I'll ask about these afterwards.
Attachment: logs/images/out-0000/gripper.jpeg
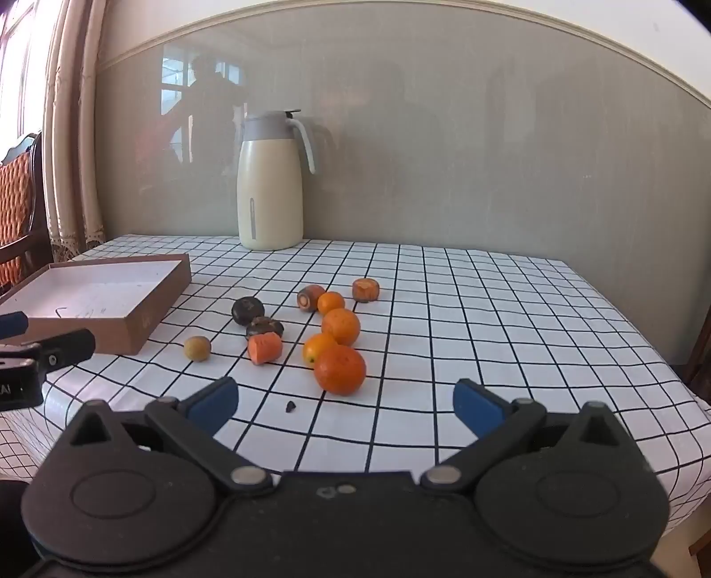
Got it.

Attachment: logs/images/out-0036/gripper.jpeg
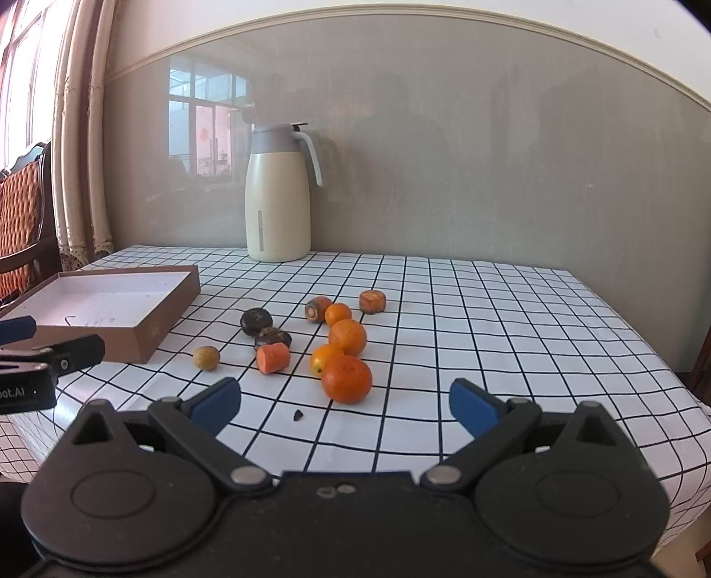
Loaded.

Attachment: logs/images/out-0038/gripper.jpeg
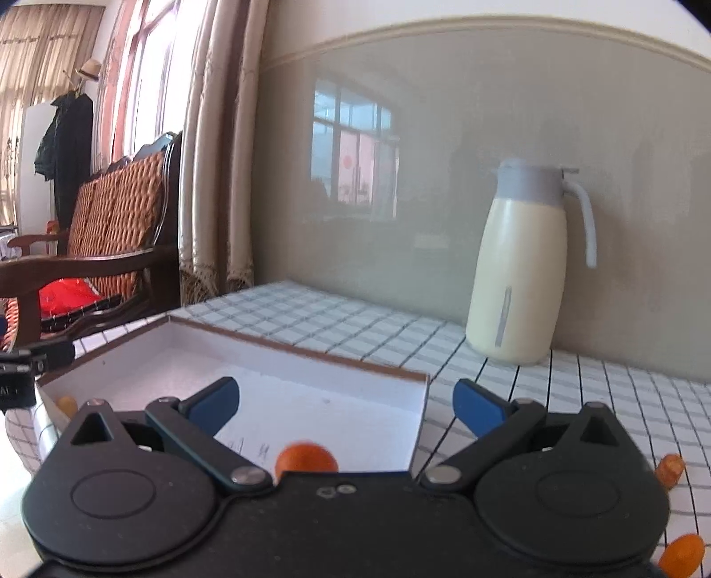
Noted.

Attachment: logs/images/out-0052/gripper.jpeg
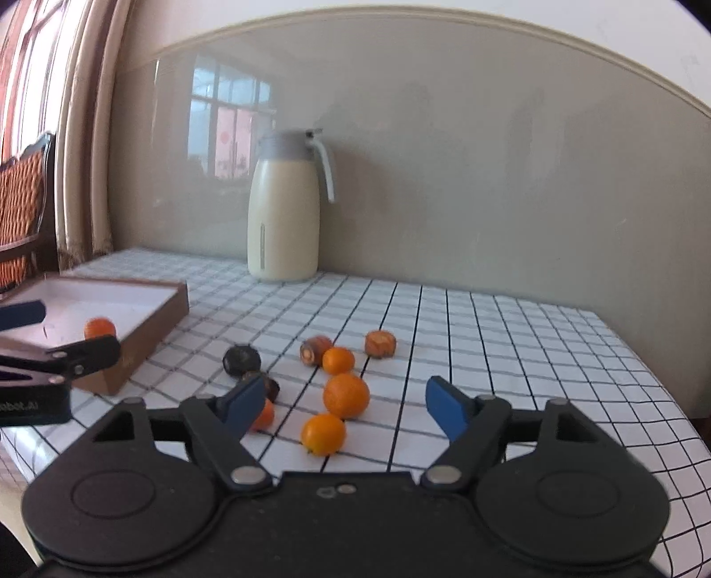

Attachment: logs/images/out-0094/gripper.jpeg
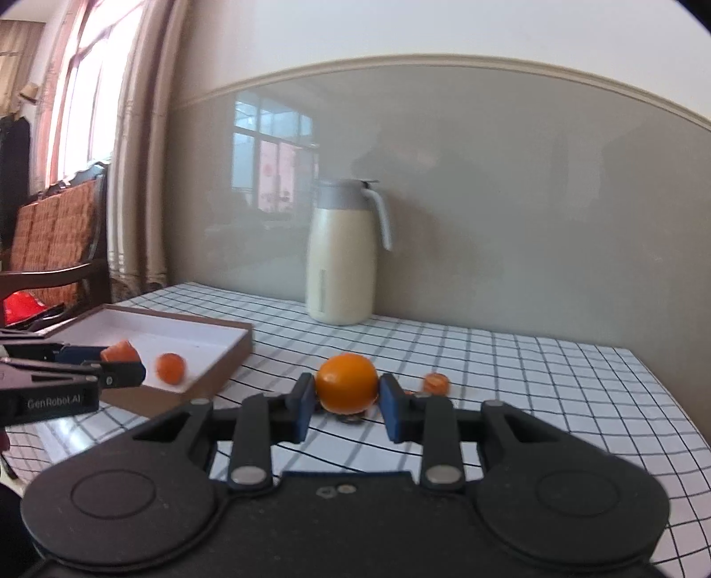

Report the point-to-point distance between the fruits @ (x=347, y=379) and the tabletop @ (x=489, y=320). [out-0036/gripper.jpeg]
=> 25.1 cm
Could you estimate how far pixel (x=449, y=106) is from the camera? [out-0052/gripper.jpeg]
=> 50.6 cm
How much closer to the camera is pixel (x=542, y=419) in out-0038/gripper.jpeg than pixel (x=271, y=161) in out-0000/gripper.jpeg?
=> 48.2 cm
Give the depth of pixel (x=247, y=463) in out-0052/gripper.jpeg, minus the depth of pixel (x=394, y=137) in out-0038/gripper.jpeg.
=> -48.5 cm
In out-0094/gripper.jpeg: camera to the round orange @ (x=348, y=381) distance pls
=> 13.7 cm
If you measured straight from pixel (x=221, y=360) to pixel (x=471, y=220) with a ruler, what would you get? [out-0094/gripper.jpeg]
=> 50.3 cm
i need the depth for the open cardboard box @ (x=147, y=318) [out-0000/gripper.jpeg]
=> 33.8 cm
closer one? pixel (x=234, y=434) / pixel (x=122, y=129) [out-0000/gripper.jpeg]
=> pixel (x=234, y=434)
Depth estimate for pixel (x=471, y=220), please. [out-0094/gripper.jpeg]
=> 59.5 cm
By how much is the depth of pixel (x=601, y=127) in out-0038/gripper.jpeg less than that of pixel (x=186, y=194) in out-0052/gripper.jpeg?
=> 35.5 cm
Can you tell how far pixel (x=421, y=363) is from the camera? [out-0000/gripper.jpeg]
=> 31.8 cm
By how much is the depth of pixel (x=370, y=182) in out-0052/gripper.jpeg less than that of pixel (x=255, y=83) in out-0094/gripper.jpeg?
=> 10.0 cm
